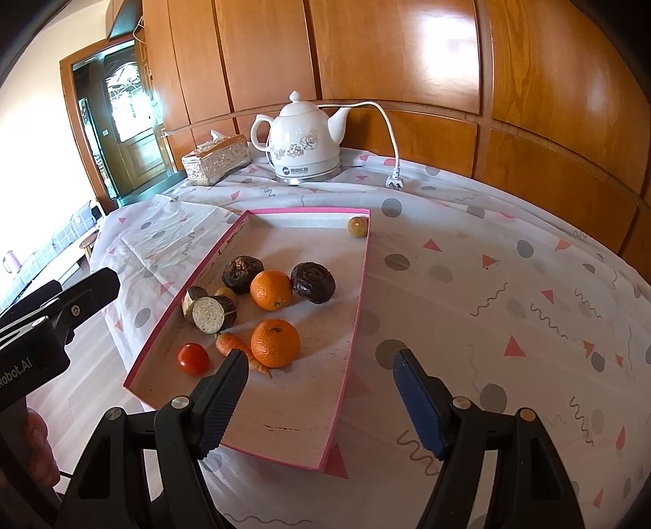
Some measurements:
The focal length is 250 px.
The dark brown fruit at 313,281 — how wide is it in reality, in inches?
1.7 inches
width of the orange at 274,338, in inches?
1.5 inches
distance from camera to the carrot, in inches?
7.8 inches
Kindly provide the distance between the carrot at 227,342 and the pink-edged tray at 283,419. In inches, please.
3.1 inches
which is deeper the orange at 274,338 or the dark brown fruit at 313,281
The dark brown fruit
